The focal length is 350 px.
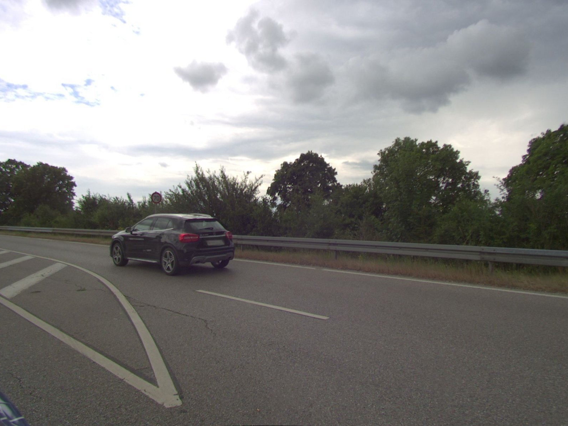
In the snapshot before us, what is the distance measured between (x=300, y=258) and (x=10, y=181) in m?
49.5

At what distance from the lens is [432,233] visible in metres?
10.6

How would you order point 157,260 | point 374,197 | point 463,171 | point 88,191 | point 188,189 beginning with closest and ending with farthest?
1. point 157,260
2. point 188,189
3. point 88,191
4. point 463,171
5. point 374,197

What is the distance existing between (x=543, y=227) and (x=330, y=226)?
21.0 feet

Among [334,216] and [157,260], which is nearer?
[157,260]

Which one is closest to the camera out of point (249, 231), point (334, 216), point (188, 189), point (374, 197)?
point (249, 231)

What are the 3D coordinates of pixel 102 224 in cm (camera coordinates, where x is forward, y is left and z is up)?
(2326, 1217, -77)

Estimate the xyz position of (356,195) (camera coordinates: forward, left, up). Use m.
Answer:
(34.84, -7.03, 1.65)

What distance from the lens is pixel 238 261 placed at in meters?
7.35

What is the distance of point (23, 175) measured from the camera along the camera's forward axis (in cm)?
4314

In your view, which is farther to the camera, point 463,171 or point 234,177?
point 463,171

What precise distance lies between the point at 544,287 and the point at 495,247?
47.4 inches

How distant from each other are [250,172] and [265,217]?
3.48m

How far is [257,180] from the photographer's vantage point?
59.8 ft

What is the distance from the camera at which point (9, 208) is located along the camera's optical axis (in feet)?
164

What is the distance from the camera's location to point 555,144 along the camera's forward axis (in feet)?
85.4

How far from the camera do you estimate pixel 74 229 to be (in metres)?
22.9

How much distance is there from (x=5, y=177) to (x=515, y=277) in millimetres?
57618

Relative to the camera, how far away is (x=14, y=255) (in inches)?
542

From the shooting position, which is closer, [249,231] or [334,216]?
[249,231]

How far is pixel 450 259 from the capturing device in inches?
393

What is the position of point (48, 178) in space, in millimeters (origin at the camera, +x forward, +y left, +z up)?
(44394, 30334, 4277)

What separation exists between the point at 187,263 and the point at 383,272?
472 cm
